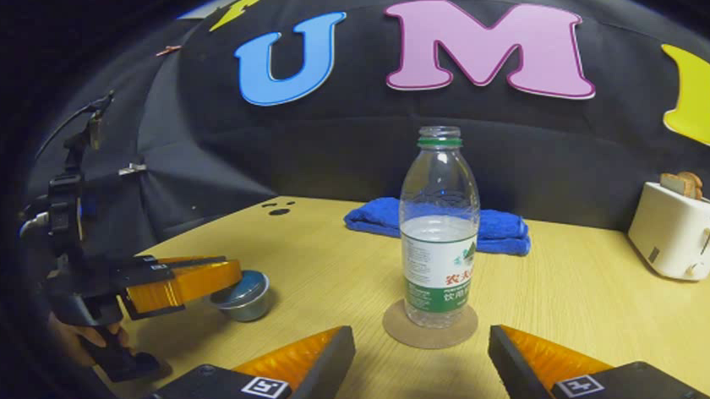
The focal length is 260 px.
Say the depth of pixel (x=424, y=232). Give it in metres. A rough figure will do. 0.19 m.
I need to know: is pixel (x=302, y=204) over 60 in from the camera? no
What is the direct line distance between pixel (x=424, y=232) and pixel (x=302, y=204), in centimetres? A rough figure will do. Straight line: 52 cm.
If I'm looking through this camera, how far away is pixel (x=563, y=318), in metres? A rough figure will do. Depth: 0.17 m.
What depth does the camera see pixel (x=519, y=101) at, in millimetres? Looks like 346 mm.
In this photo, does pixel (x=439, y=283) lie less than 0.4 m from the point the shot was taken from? yes
